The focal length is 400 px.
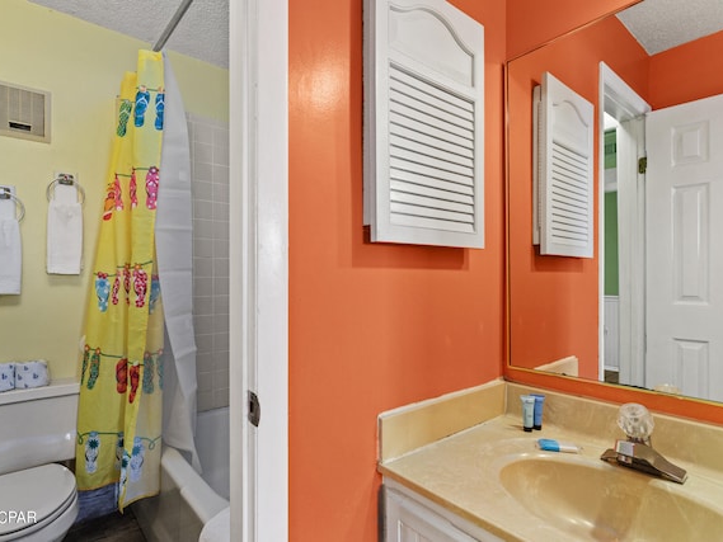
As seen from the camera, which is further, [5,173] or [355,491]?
[5,173]

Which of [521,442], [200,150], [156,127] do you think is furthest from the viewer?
[200,150]

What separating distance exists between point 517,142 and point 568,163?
0.16m

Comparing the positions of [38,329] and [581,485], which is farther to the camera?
[38,329]

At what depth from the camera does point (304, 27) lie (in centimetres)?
79

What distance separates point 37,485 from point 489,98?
213cm

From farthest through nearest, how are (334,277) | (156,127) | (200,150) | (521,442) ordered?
(200,150)
(156,127)
(521,442)
(334,277)

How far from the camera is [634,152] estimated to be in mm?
1045

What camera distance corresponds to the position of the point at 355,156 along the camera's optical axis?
87 centimetres

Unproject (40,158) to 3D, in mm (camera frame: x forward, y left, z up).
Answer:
(1816, 1496, 526)

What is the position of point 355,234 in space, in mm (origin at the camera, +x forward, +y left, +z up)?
(872, 15, 81)

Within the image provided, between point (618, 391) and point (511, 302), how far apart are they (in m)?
0.35

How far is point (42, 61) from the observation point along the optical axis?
1.82 meters

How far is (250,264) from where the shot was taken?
2.40 ft

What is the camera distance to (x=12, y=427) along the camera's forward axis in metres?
1.63

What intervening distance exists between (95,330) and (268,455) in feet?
4.62

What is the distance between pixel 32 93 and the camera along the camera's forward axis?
1.79 m

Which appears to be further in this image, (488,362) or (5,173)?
(5,173)

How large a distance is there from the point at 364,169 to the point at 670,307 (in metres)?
0.80

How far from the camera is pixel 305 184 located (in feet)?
2.58

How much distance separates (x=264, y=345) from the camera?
72cm

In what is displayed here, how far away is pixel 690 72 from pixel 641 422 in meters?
0.81

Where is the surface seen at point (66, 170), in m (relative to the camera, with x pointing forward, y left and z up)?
(1.87, 1.41, 0.48)
